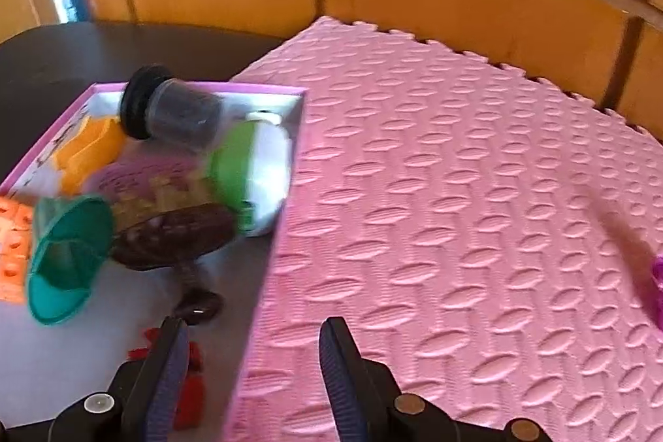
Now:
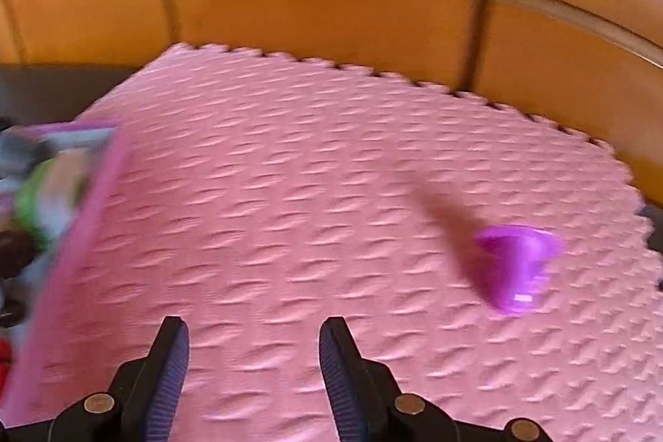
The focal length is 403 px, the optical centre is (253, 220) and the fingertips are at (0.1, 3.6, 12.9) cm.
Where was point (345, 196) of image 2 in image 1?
[537, 203]
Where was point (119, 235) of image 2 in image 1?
[319, 220]
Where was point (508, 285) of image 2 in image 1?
out of view
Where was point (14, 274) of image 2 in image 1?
[202, 258]
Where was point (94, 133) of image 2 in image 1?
[275, 97]
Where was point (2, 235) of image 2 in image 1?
[203, 209]
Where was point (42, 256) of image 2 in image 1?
[236, 238]
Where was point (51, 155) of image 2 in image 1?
[233, 116]
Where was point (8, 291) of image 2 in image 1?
[193, 279]
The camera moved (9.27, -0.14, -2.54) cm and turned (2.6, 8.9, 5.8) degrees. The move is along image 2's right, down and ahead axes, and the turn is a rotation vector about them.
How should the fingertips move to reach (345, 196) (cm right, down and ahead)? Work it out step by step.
Same point in image 1: (537, 203)
Lens distortion: too large to triangulate
Depth ≈ 28.4 cm
Right of the camera = (x − centre x) × depth / focal length = (345 − 253) × 28.4 / 403 = 6.5 cm
Down from the camera = (y − centre y) × depth / focal length = (196 − 220) × 28.4 / 403 = -1.7 cm
From the fingertips = (right, down, depth) − fingertips = (6.5, -1.7, 28.4) − (0.1, 3.6, 12.9) = (6.4, -5.3, 15.5) cm
Between the fingers? no
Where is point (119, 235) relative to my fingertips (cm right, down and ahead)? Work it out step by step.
Same point in image 1: (319, 220)
Lens distortion: small
Without the rotation = (319, 220) rotated by (-2.6, -8.9, -5.8) degrees = (257, 235)
Shift in x = 257 − 119 = 138 px
Pixels from centre = 257 − 253 = 4 px
Depth = (focal length × move right − pixels from centre × move ahead) / shift = (403 × 9.27 − 4 × (-2.54)) / 138 = (3735.81 − (-10.16)) / 138 = 3745.97 / 138 = 27.1 cm
Right of the camera ≈ -9.4 cm
Down from the camera ≈ 1.1 cm
From the fingertips = (right, down, depth) − fingertips = (-9.4, 1.1, 27.1) − (0.1, 3.6, 12.9) = (-9.5, -2.5, 14.2) cm
Between the fingers? no
